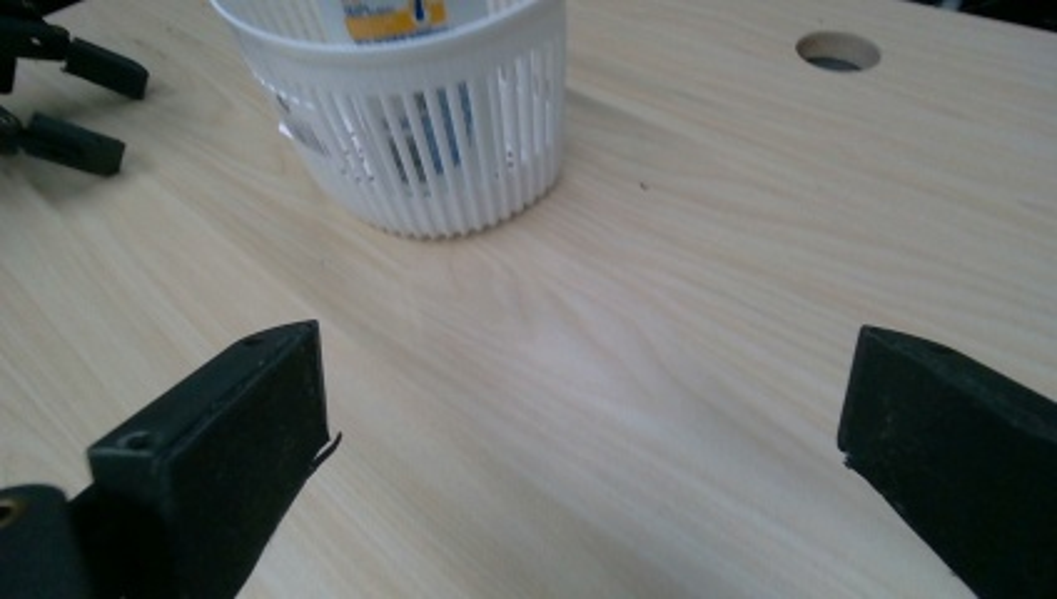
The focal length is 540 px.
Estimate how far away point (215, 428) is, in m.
0.062
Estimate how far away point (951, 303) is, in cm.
22.3
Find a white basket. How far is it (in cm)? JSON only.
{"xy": [420, 118], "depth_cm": 20.7}
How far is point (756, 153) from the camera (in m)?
0.286
